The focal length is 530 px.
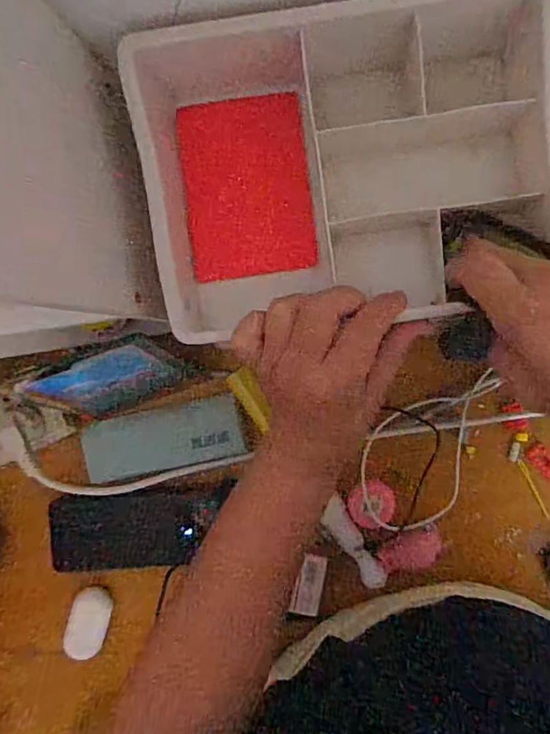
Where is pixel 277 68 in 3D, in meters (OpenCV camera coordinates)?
(0.002, -0.180, 0.307)

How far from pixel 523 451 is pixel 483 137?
0.333 m

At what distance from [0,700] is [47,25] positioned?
80.5 centimetres

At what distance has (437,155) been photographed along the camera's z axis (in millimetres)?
314

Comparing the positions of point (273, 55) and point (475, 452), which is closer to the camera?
point (273, 55)

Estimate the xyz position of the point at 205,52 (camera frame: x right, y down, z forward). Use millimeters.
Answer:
(-38, -177, 291)

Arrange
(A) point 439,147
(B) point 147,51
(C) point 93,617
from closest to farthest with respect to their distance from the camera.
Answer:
1. (B) point 147,51
2. (A) point 439,147
3. (C) point 93,617

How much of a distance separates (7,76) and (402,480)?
441 mm

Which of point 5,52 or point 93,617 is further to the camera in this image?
point 93,617

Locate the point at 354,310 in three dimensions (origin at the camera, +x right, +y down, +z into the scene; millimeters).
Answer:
(46, -33, 295)

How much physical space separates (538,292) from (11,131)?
10.82 inches

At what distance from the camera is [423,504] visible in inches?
20.20

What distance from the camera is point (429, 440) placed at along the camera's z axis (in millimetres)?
514

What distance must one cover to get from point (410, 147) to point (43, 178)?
0.214 metres

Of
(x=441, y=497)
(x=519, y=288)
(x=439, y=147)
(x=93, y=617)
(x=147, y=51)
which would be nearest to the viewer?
(x=519, y=288)

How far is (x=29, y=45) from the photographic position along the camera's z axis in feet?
0.851

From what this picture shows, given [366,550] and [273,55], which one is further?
[366,550]

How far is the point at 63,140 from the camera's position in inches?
11.81

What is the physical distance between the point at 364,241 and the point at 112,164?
166 millimetres

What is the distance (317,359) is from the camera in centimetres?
28.9

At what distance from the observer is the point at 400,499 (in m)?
0.514

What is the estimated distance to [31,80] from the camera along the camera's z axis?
26.9 cm

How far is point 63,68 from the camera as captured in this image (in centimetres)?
28.0
